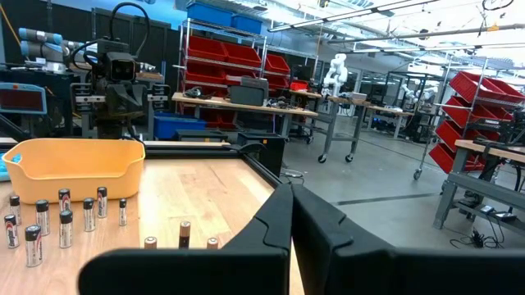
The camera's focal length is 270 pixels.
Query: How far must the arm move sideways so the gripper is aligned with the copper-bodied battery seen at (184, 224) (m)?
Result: 0.119 m left
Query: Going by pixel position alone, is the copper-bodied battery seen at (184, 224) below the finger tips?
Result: Yes
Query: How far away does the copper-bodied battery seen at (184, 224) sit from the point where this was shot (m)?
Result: Roughly 0.358 m
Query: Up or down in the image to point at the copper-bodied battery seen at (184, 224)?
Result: Down
